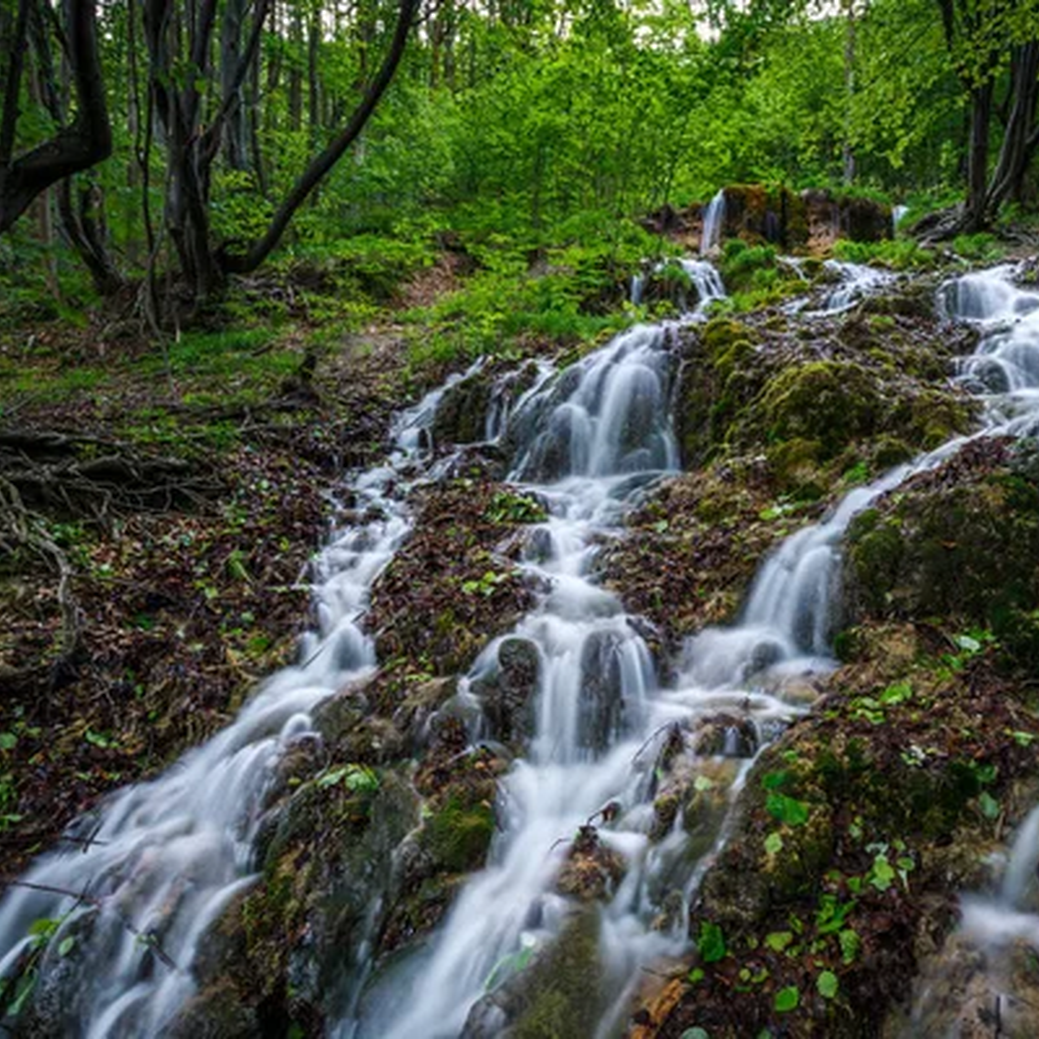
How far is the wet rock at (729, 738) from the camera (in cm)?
354.5
